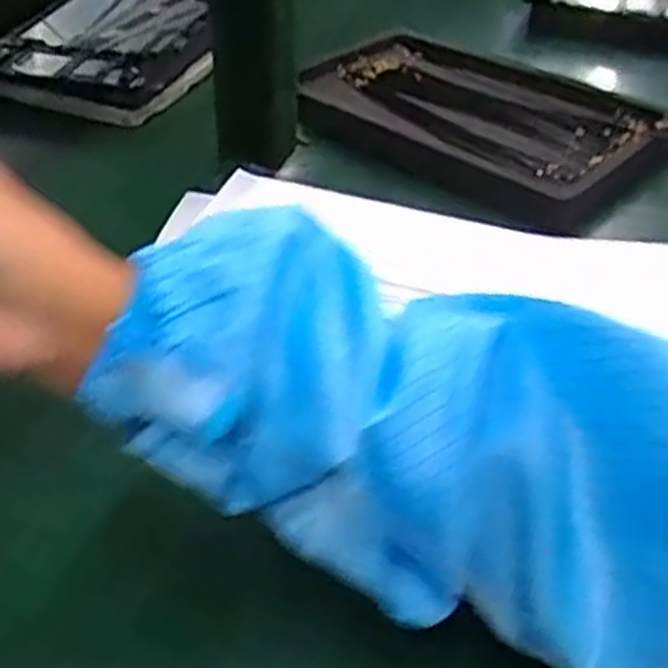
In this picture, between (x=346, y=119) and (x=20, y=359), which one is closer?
(x=20, y=359)

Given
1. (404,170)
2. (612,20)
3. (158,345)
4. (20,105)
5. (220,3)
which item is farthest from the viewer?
(612,20)

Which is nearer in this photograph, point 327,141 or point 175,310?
point 175,310

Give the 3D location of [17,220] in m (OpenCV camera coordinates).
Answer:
(-0.102, -0.036, 0.276)

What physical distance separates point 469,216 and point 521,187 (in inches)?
1.62

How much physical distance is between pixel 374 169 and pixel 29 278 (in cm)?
33.0

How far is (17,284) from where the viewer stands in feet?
0.893

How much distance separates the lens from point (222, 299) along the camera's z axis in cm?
26.8

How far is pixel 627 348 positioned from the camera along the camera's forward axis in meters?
0.273

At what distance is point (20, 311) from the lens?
0.275 m

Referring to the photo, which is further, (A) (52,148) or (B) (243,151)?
(A) (52,148)

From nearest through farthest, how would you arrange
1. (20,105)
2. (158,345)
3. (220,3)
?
(158,345) → (220,3) → (20,105)

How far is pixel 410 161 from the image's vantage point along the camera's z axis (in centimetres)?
56.9

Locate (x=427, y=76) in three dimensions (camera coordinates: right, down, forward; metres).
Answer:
(0.070, -0.193, 0.660)

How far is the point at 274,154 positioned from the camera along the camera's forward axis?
58.4 cm

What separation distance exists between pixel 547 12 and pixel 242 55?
1.156 feet

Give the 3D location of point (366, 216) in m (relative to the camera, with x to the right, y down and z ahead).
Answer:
(0.020, -0.073, 0.544)

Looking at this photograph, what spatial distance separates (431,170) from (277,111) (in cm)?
11.0

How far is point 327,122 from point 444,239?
0.410 ft

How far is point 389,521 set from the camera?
262mm

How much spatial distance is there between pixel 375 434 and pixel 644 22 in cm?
61.6

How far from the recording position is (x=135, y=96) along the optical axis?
2.082ft

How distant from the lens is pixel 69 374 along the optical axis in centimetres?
28.2
